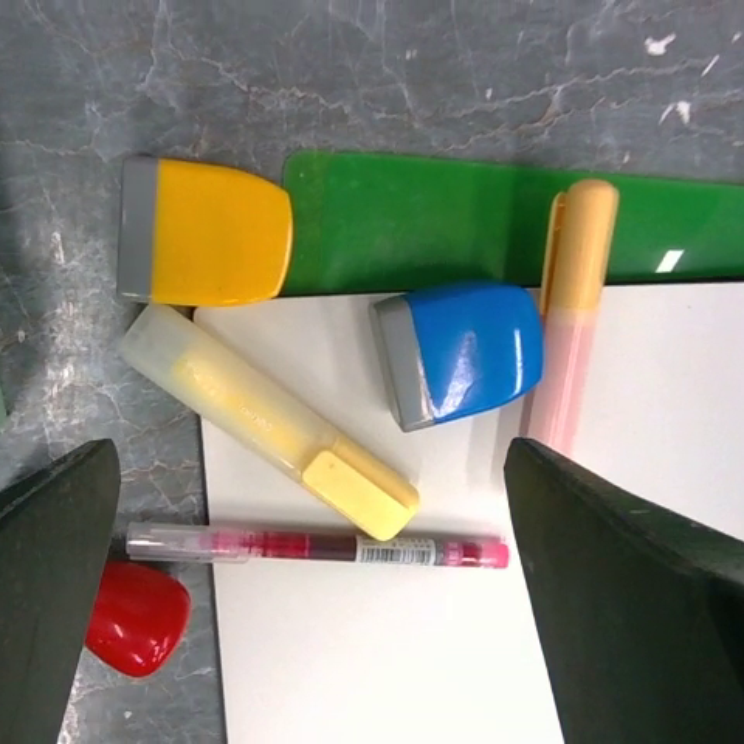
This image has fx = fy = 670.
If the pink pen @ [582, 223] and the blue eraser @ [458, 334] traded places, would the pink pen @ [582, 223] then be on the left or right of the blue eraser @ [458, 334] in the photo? Left
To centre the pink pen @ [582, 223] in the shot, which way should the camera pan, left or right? Right
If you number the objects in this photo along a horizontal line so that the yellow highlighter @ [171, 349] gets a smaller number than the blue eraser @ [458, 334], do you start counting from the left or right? Left
